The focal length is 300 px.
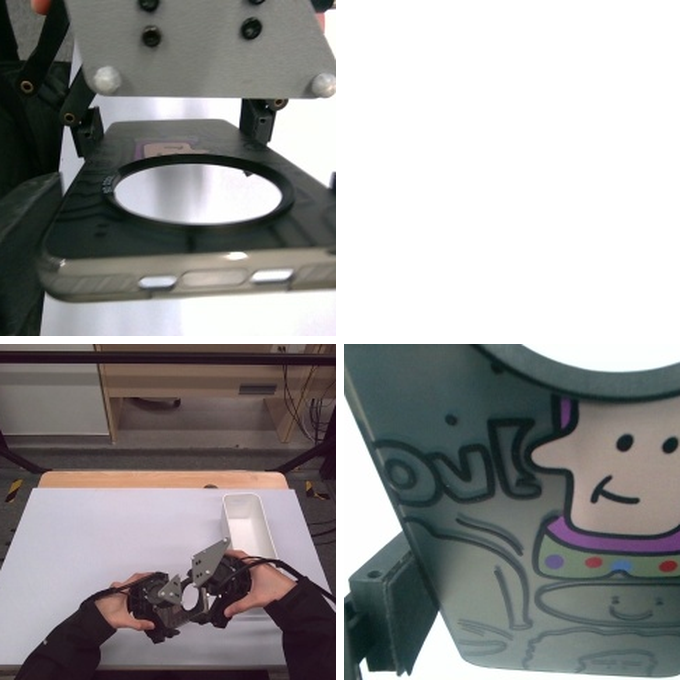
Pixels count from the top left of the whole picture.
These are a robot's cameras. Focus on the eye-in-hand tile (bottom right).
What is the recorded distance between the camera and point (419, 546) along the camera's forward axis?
62mm

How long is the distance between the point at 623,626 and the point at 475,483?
5.5 centimetres

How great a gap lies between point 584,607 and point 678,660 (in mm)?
42

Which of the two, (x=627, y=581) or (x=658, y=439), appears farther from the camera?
(x=627, y=581)

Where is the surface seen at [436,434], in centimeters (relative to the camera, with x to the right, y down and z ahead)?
(-1.1, -1.1, 4.4)

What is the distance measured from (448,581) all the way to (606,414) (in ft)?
0.16

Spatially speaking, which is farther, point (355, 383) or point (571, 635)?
point (571, 635)

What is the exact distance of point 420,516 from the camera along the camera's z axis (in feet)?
0.18

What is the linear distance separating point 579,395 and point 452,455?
20 mm

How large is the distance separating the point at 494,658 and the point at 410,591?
0.138 ft

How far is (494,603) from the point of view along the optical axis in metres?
0.07

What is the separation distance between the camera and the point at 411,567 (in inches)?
2.71

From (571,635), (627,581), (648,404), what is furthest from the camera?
(571,635)

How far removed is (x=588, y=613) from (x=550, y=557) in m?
0.02

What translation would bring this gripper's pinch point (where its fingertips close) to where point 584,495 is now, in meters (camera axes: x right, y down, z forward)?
(-0.010, -0.009, -0.064)

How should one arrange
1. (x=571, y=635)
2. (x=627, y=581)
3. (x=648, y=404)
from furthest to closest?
(x=571, y=635) > (x=627, y=581) > (x=648, y=404)

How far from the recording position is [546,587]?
0.212ft

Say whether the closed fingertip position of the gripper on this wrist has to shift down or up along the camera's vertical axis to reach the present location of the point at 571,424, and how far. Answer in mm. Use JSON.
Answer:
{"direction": "up", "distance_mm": 18}

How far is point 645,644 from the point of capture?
81 millimetres

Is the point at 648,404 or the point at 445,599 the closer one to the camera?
the point at 648,404

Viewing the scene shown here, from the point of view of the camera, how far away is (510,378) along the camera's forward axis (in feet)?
0.12

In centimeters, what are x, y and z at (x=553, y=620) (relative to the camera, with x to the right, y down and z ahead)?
(1.1, 2.7, 7.6)

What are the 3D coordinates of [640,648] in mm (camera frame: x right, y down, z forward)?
(37, 39, 83)

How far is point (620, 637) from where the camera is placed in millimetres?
80

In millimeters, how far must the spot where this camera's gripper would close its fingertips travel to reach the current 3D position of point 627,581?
52

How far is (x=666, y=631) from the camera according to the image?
0.07 meters
